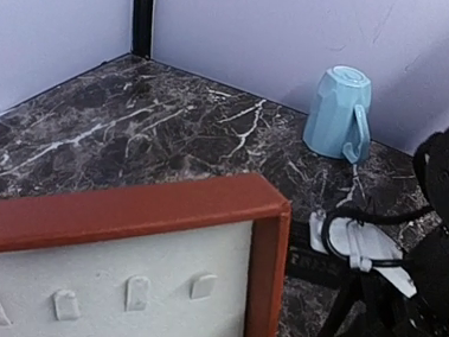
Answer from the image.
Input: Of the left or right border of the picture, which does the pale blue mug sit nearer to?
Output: Right.
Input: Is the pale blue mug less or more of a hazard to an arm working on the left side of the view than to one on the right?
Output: Less.
